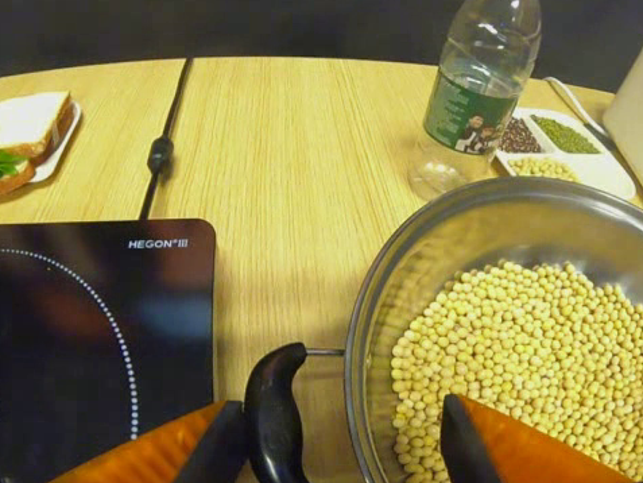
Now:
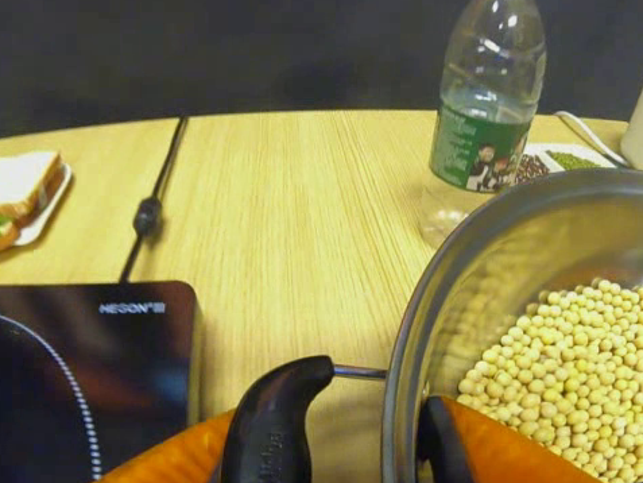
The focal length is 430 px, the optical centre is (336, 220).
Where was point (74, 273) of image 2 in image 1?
[89, 209]
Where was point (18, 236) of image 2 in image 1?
[33, 174]
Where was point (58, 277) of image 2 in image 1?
[74, 214]
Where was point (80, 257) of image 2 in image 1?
[93, 193]
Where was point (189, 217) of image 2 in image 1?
[197, 156]
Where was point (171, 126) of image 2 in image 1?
[178, 68]
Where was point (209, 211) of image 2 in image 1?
[216, 151]
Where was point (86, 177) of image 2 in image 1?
[95, 115]
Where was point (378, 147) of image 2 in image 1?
[374, 98]
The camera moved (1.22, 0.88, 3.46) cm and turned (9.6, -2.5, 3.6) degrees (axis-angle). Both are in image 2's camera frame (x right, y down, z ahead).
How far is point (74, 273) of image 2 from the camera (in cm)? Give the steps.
In image 1: (89, 209)
Lens distortion: too large to triangulate
Depth ≈ 26.9 cm
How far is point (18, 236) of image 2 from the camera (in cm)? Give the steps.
In image 1: (33, 174)
Lens distortion: too large to triangulate
Depth ≈ 28.4 cm
